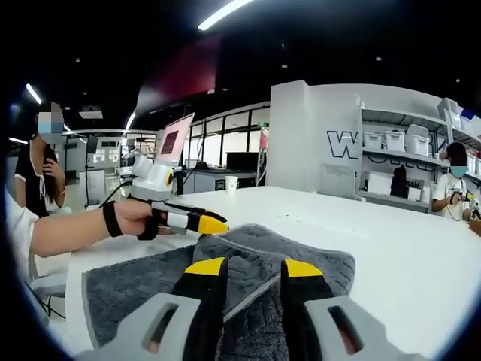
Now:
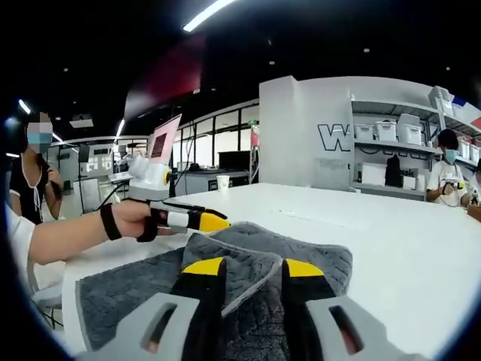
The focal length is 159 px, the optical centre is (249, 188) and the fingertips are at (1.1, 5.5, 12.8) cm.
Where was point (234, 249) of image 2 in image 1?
[244, 249]
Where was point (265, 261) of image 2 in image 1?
[275, 261]
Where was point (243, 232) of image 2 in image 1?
[251, 234]
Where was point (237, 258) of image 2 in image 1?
[247, 258]
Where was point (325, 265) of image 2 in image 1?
[330, 269]
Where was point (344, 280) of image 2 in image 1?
[347, 284]
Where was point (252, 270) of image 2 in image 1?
[263, 269]
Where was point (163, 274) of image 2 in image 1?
[172, 271]
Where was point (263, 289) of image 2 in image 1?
[271, 289]
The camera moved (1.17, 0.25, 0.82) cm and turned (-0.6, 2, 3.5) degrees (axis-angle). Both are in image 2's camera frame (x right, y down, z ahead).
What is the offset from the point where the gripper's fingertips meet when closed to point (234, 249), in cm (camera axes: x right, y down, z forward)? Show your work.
Match in image 1: (244, 249)
Lens distortion: small
Without the rotation = (244, 249) rotated by (0.6, -2, -3.5) degrees = (242, 248)
Disparity in x = 242 − 234 = 8 px, too small to triangulate
Depth by eye ≈ 19.4 cm
Right of the camera ≈ -2.0 cm
Down from the camera ≈ 7.9 cm
Offset = (right, down, depth) − fingertips = (-2.0, 7.9, 19.4) − (1.1, 5.5, 12.8) = (-3.1, 2.4, 6.6) cm
Between the fingers? no
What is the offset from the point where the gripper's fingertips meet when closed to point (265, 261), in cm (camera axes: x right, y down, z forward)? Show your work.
Match in image 1: (275, 261)
Lens distortion: small
Without the rotation = (275, 261) rotated by (0.6, -2, -3.5) degrees = (274, 257)
Disparity in x = 274 − 265 = 9 px, too small to triangulate
Depth by eye ≈ 16.4 cm
Right of the camera ≈ 1.8 cm
Down from the camera ≈ 8.2 cm
Offset = (right, down, depth) − fingertips = (1.8, 8.2, 16.4) − (1.1, 5.5, 12.8) = (0.7, 2.7, 3.6) cm
Between the fingers? no
